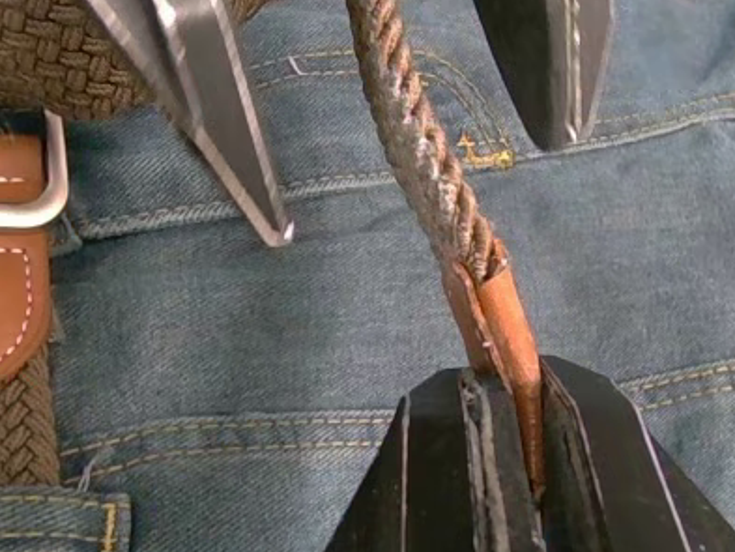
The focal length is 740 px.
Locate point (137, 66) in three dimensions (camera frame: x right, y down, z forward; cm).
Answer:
(-2.7, -2.5, 9.4)

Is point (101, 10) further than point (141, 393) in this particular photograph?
No

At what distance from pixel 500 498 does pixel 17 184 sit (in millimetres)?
136

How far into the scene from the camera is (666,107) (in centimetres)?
26.2

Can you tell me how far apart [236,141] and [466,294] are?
0.035 metres

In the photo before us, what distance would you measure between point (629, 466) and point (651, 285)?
17.2 cm

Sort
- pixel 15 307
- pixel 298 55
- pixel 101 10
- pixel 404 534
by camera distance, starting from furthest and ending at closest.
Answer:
1. pixel 298 55
2. pixel 15 307
3. pixel 101 10
4. pixel 404 534

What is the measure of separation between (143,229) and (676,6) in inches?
9.10

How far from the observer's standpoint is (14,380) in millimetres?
157

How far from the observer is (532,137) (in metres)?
0.114

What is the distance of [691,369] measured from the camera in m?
0.214

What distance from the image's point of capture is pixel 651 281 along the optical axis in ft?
0.741

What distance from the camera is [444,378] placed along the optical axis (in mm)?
84

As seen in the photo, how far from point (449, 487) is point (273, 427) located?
4.64 inches

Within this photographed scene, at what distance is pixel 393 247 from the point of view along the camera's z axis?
20.8cm

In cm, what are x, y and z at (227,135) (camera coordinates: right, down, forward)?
(-1.7, -1.7, 9.6)

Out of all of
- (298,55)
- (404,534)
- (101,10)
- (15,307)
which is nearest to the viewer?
(404,534)

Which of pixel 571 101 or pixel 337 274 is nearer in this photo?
pixel 571 101

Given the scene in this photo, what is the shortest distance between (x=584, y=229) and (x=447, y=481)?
178 millimetres

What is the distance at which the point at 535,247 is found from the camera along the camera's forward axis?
0.225 m

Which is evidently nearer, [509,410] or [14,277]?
[509,410]

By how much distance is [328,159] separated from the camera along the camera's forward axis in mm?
210

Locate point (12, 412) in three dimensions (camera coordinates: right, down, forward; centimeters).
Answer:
(-7.1, 2.8, 15.4)
